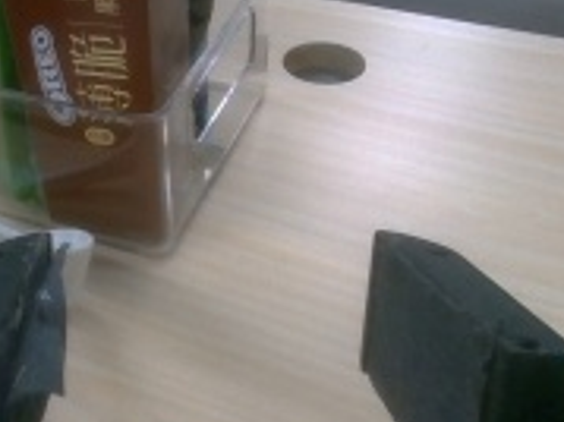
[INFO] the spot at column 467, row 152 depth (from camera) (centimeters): 37
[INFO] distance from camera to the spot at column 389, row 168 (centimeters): 36
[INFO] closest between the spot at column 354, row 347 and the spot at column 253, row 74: spot at column 354, row 347
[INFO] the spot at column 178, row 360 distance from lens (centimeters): 26
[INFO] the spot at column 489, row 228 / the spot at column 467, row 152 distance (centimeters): 6
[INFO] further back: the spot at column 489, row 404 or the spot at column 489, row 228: spot at column 489, row 228
